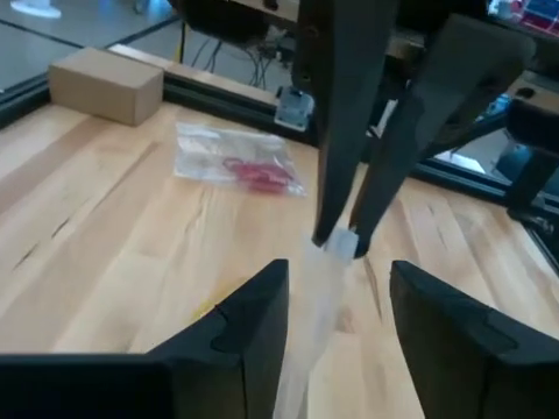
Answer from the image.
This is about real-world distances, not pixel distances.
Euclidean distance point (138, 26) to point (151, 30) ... 163mm
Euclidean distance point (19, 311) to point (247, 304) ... 267mm
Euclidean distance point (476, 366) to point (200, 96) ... 608mm
